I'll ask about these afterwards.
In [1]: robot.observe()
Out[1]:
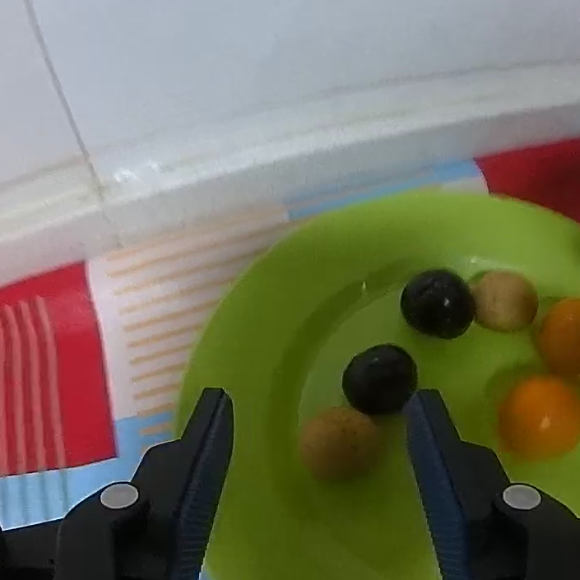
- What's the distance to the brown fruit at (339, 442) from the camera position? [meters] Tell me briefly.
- 0.163m.
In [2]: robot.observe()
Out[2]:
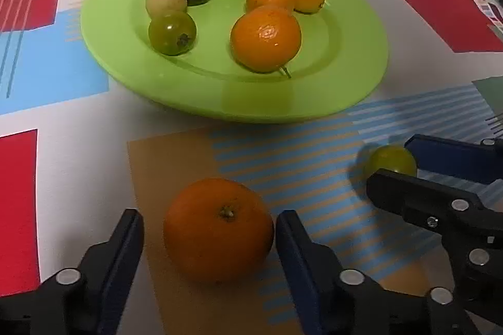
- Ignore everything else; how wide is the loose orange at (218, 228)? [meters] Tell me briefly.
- 0.039m or so.
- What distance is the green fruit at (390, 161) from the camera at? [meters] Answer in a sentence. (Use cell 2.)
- The depth is 0.135m.
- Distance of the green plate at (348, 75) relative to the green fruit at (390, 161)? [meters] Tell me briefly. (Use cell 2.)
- Straight line: 0.065m.
